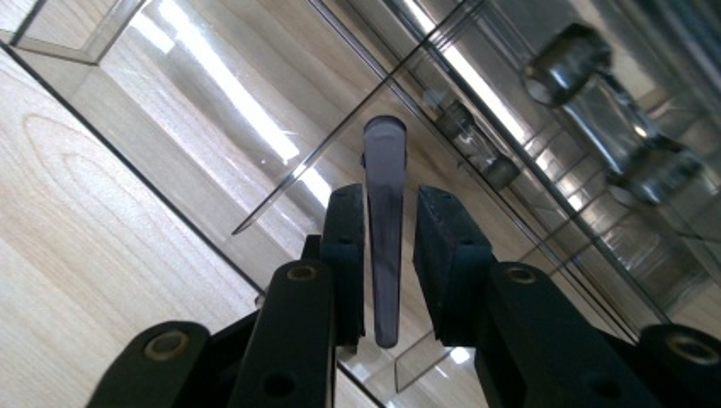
### Who's closer to the camera, pixel x=374, y=155 or pixel x=306, y=225? Reply in plain English.
Pixel x=374, y=155, I think.

### Pixel x=147, y=48 — depth? Reply in plain English.
5.7 inches from the camera.

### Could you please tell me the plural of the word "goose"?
Geese

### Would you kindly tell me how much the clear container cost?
Sorry, the photo can't show that

### From where this photo was taken, how far away is the spot at x=385, y=221? Reply in plain English.
Roughly 3.7 inches.

### What distance separates pixel x=232, y=220 from the camera? Reply in plain English.
6.1 inches, roughly.

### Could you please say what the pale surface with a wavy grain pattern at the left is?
It appears to be a light wood-grain surface, such as a tabletop.

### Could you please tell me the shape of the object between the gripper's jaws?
Long and narrow, slightly tapered

